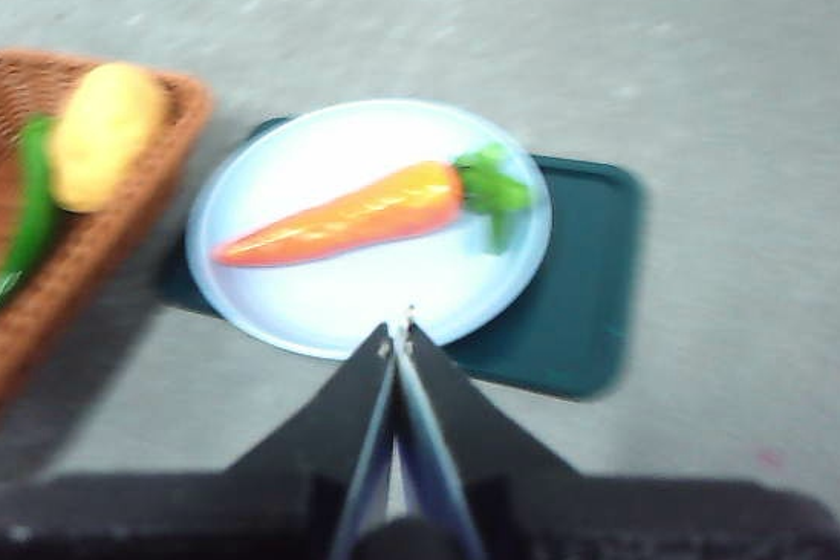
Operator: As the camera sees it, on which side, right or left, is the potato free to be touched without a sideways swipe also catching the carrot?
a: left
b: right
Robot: a: left
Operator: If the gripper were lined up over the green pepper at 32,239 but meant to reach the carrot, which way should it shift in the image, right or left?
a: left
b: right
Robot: b: right
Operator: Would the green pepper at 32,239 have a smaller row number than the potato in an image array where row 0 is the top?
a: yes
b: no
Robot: b: no
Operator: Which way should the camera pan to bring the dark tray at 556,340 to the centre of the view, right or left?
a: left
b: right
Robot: b: right
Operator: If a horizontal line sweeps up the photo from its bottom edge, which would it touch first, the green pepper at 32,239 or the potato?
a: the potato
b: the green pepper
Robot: b: the green pepper
